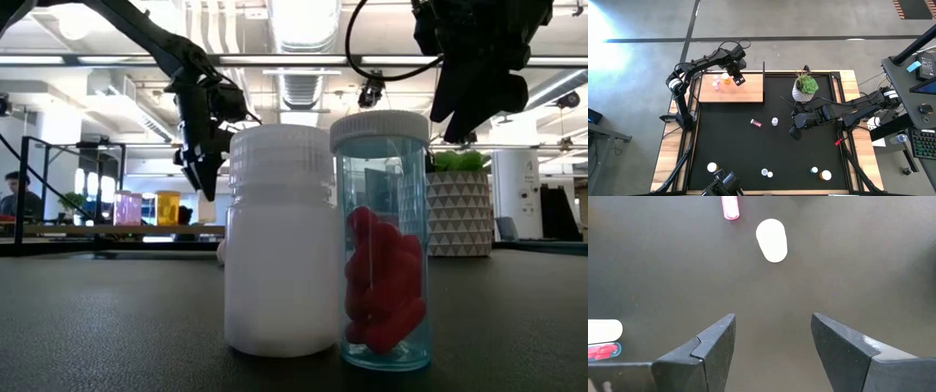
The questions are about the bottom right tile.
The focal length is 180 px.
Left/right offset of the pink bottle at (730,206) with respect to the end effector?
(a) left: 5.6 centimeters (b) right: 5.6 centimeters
a
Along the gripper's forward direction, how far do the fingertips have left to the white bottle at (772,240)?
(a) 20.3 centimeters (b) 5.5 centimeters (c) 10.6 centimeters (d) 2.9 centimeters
c
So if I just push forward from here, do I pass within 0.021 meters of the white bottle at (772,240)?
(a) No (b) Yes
a
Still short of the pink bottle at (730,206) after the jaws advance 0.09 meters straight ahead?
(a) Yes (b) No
a
